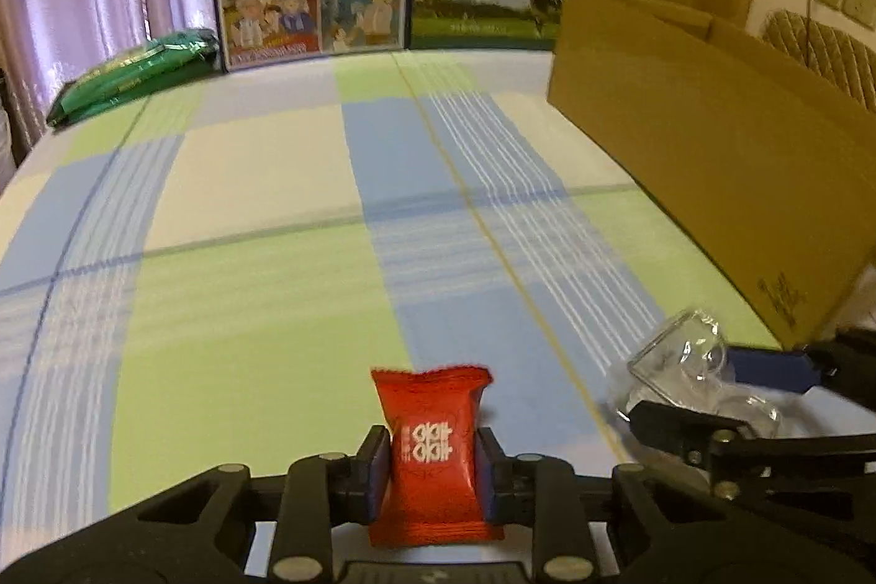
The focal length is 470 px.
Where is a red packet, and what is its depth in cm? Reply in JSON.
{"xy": [429, 506], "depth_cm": 13.7}
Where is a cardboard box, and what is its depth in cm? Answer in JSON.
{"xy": [787, 184], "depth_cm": 19.6}
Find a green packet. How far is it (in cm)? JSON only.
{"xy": [170, 60], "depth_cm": 39.3}
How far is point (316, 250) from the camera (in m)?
0.26
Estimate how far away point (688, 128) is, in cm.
25.8
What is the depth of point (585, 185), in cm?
32.0
